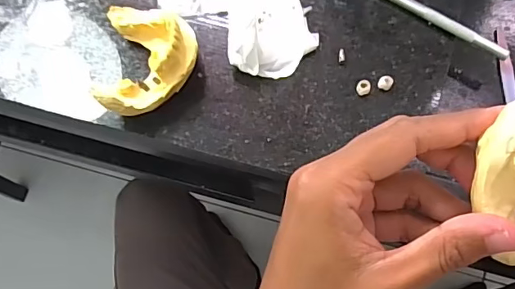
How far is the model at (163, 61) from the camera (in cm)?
31.2
